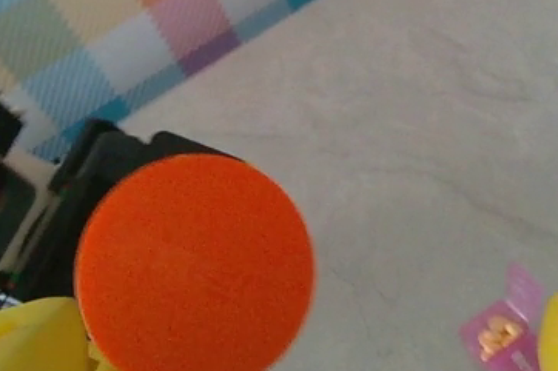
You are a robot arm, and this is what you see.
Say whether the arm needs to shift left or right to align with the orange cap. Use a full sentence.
With respect to the fingers, the orange cap is located on the left.
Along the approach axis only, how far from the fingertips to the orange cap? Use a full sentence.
Moving straight along its axis, the tool tip reaches the level of the orange cap after 27 mm.
